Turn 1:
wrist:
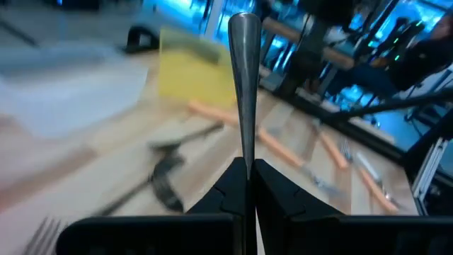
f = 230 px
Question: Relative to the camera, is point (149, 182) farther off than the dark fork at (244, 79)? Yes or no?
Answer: Yes

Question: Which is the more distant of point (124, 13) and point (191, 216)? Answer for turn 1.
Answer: point (124, 13)

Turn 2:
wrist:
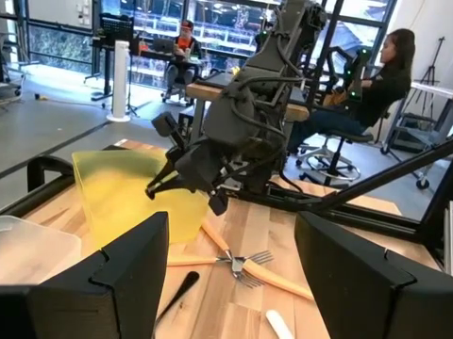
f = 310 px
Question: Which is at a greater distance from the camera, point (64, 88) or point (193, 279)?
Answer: point (64, 88)

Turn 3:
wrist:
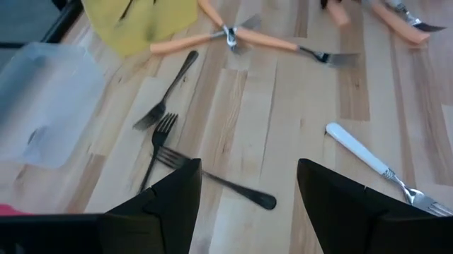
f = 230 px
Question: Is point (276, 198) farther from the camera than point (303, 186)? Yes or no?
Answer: Yes

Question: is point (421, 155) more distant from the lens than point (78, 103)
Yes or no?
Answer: No

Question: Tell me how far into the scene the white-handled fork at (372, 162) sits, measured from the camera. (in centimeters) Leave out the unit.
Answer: 27.7

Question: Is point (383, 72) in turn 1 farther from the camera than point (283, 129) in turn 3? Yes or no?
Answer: Yes

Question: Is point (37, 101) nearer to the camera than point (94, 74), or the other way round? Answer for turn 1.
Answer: point (37, 101)

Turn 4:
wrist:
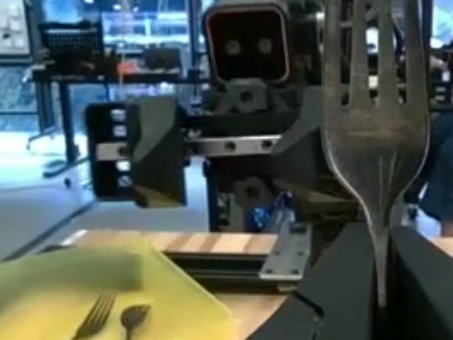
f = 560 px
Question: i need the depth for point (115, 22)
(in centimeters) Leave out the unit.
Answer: 484.2

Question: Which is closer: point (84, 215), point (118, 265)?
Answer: point (118, 265)

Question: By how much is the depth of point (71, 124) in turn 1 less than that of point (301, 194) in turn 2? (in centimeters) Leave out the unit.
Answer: 37.7

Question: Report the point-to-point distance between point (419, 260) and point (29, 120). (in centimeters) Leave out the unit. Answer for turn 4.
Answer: 529.3

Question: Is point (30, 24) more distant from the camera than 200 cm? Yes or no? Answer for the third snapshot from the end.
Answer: Yes

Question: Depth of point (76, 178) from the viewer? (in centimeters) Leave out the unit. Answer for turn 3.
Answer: 32.2

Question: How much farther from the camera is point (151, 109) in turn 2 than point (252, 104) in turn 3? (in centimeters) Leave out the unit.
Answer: 379.1

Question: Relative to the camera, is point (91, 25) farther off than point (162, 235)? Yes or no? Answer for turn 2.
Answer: Yes

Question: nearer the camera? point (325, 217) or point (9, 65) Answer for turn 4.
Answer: point (325, 217)

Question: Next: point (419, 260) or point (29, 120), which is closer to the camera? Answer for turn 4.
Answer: point (419, 260)

